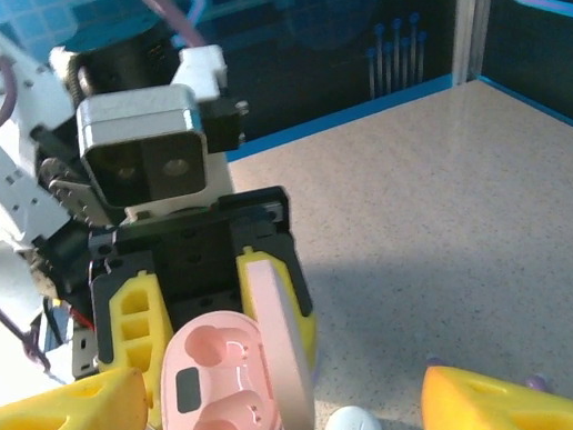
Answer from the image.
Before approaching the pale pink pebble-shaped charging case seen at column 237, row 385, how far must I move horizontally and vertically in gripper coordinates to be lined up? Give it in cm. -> It's 1.5 centimeters to the left and 4.0 centimeters down in the gripper's frame.
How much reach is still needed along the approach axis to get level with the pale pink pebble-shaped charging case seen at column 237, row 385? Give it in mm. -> 40 millimeters forward.
